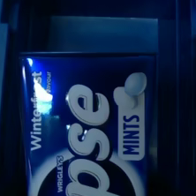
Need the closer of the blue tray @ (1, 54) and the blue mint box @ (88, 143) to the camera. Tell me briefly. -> The blue mint box, I think.
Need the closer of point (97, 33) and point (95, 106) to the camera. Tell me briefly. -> Point (95, 106), I think.
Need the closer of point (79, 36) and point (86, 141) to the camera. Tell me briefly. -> Point (86, 141), I think.
